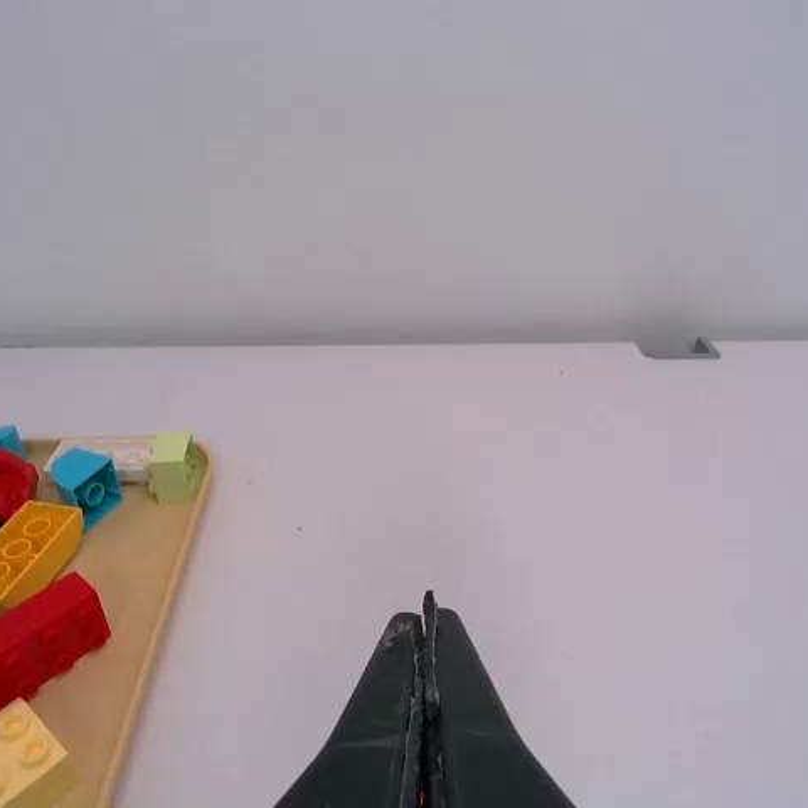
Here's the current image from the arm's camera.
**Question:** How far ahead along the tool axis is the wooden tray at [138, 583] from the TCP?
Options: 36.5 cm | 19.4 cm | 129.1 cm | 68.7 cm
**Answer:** 19.4 cm

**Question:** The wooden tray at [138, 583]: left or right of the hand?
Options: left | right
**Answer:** left

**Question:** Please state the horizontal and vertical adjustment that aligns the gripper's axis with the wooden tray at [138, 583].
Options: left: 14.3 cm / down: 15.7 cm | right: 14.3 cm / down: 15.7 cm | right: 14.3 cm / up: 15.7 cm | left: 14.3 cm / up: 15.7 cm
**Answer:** left: 14.3 cm / down: 15.7 cm

